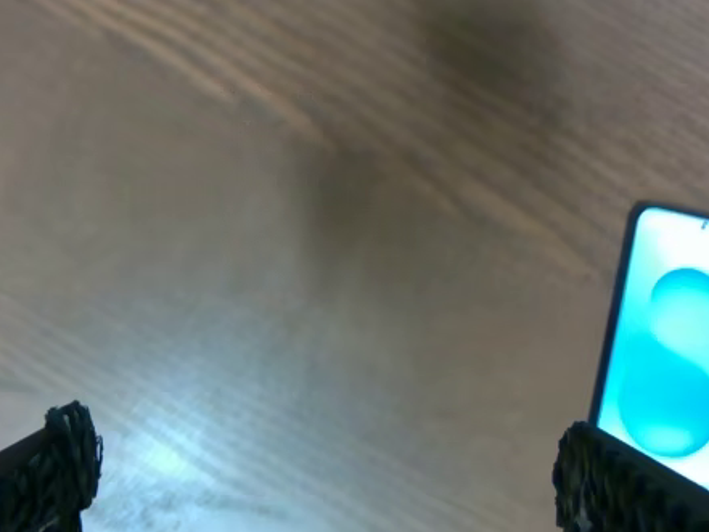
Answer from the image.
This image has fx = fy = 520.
> distance gripper fingertips→the phone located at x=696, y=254 in centimeters? Format: JSON
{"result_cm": 27.6}
